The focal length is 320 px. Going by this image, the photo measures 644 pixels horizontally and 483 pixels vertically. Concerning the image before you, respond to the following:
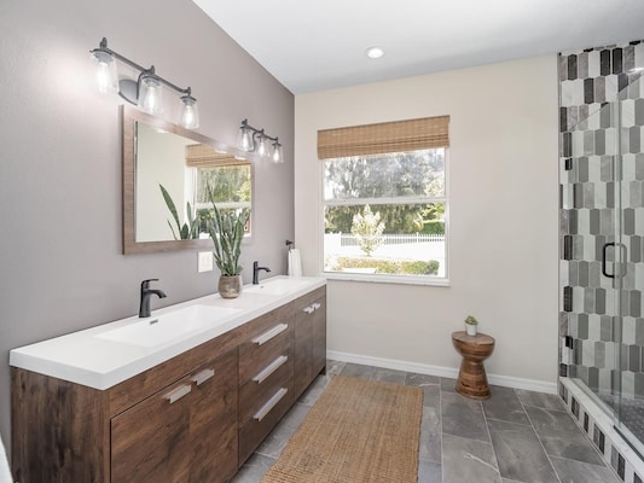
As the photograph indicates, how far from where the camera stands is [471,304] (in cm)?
268

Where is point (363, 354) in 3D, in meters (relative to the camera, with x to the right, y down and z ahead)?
(0.38, 1.04, 3.00)

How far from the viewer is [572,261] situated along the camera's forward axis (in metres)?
2.43

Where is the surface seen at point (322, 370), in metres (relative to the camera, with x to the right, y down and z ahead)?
(0.00, 1.07, 2.70)

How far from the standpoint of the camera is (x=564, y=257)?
244 cm

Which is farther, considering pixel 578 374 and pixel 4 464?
pixel 578 374

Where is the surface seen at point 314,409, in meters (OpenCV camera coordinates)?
(-0.05, 1.14, 2.20)

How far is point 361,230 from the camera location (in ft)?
9.98

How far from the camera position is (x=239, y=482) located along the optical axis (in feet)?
5.19

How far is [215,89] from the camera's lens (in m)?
2.11

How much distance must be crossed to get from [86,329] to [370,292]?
2.17m

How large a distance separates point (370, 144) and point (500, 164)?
1.07 metres

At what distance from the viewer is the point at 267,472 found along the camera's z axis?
1637 mm

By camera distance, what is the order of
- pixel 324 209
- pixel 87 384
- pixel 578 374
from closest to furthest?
pixel 87 384, pixel 578 374, pixel 324 209

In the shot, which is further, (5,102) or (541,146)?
(541,146)

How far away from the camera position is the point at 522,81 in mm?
2502

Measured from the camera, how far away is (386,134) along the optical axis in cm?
286

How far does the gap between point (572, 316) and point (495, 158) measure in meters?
1.32

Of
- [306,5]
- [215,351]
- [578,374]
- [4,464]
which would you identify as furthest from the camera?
[578,374]

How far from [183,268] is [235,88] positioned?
52.8 inches

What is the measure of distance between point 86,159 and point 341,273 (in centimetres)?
221

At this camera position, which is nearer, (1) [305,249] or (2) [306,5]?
(2) [306,5]

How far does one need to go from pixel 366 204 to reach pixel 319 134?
82cm
